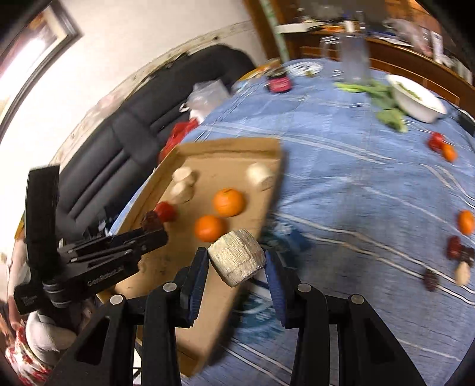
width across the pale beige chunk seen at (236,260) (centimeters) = 3.2
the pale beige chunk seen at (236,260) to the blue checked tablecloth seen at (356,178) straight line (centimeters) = 19.2
